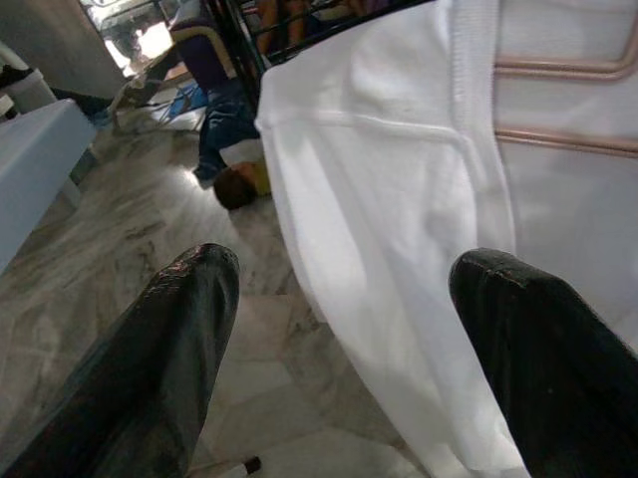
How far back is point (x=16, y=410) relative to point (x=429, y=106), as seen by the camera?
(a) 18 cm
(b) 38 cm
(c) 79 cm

(c)

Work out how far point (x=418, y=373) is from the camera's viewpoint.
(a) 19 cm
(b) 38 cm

(b)

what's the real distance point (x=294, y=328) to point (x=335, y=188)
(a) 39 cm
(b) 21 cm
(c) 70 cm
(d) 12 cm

(c)

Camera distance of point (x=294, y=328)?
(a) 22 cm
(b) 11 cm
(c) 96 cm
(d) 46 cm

(c)

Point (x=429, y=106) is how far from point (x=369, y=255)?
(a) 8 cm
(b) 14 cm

(b)

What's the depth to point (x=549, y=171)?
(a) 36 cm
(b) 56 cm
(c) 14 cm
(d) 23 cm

(d)

